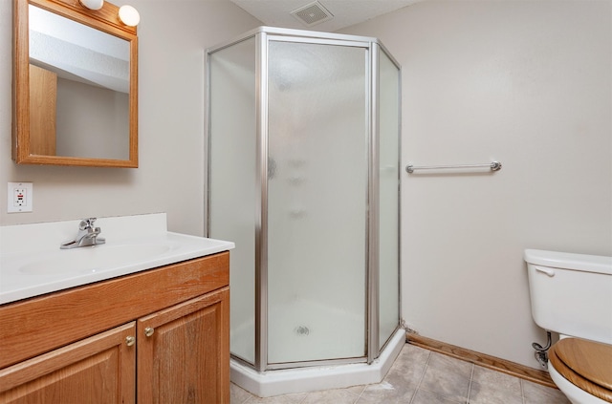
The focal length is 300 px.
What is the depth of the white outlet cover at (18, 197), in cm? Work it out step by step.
Endpoints: (20, 182), (20, 212)
True span: about 11.6 cm
Span in the image = 212 - 182 = 30 px
Distance from the camera = focal length * true span / span in the image = 300 * 11.6 / 30 = 116.0 cm
